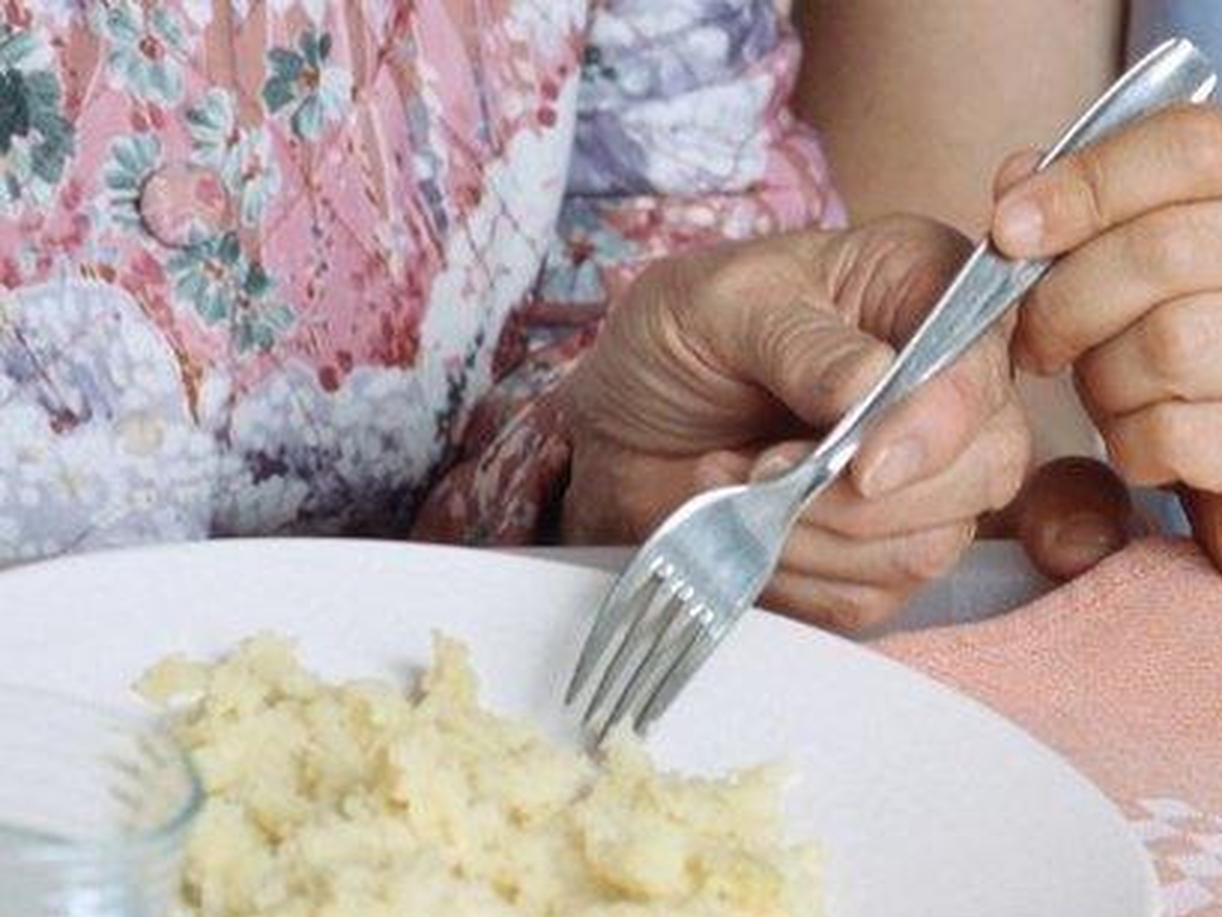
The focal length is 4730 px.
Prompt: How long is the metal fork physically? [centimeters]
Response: 18.0 cm

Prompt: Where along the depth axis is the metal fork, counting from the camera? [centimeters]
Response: 95.8 cm

